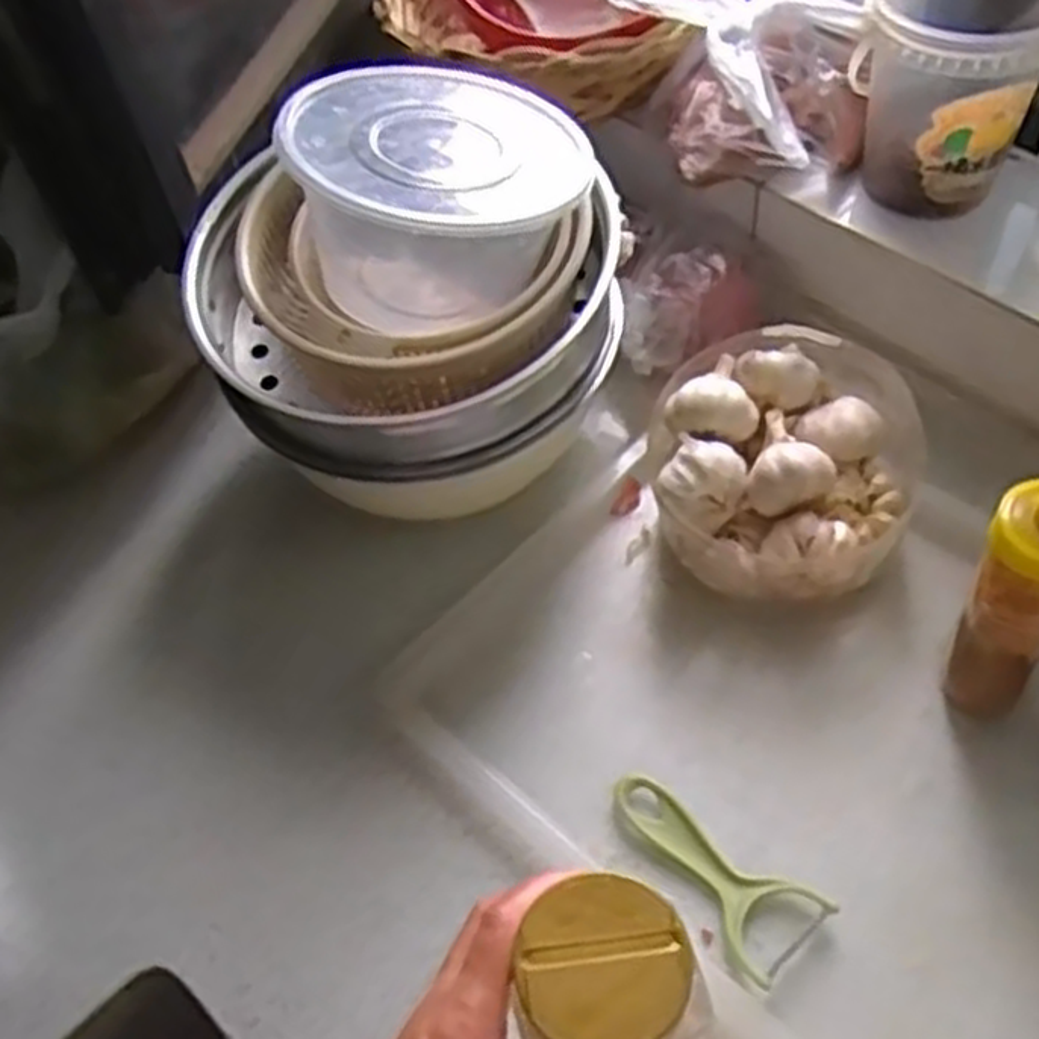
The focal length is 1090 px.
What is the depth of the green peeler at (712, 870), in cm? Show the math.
Edges: (613, 790), (815, 928)
Physical size ≈ 13.2 cm
Size in pixels = √((815 − 613)² + (928 − 790)²) = 245 px
Distance = focal length × physical size / size in pixels = 1090 × 13.2 / 245 = 58.7 cm
